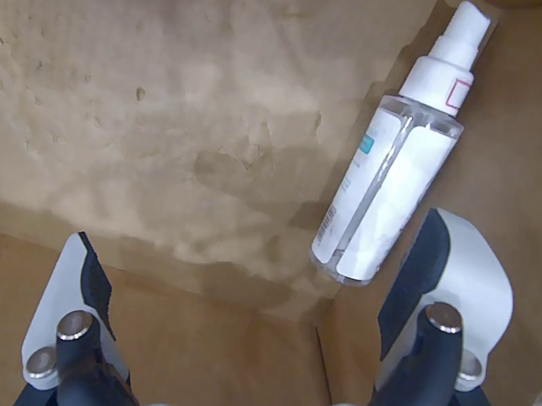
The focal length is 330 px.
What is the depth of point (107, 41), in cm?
16.4
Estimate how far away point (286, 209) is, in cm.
20.3
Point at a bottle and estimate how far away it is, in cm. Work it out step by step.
Pixel: (412, 132)
Opposite edges: (326, 272), (484, 14)
Apparent size = √((484 - 326)² + (272 - 14)²) = 303 px
Actual size ≈ 14.3 cm
Depth = focal length · actual size / apparent size = 330 · 14.3 / 303 = 15.6 cm
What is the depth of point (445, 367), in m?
0.066
